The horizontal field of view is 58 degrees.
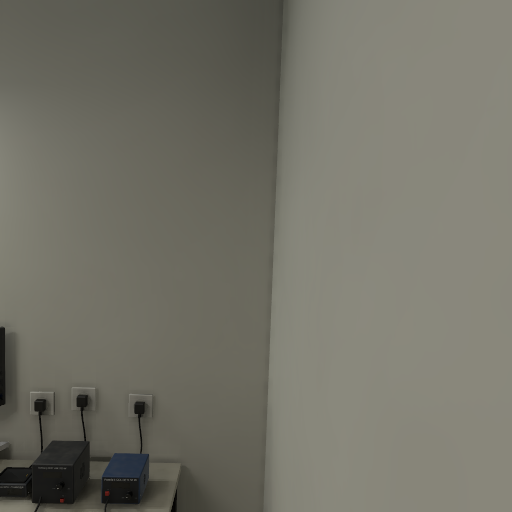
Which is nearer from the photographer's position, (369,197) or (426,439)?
(426,439)

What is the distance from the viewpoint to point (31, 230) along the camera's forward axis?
159.1 centimetres

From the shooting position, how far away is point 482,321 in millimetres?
207

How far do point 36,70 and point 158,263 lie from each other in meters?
0.759

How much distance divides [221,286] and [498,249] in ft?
4.756

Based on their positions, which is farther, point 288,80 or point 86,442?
point 86,442

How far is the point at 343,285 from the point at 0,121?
1.510m

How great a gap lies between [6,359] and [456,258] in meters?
1.736

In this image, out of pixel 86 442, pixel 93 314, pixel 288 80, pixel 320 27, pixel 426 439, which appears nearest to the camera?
pixel 426 439

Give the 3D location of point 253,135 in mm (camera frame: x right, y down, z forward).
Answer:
(-9, -412, 1586)

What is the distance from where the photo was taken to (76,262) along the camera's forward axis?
1.604m

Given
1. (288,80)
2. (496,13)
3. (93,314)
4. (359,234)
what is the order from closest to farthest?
(496,13), (359,234), (288,80), (93,314)

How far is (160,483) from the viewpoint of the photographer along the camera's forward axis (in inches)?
59.89

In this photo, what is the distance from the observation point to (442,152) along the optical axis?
0.256m

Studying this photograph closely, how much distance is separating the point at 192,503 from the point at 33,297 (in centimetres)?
93.2

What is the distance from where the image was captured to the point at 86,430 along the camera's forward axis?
165.3 cm

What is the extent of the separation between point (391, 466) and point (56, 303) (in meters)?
1.514

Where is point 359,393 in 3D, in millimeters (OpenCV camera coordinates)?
(92, 122, 413)

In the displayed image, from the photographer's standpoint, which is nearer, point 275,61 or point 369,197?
point 369,197

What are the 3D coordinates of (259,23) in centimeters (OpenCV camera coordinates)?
(1.2, -78.0, 155.6)

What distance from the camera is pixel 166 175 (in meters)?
1.589

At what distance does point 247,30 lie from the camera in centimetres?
155.7

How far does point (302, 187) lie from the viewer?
2.853ft
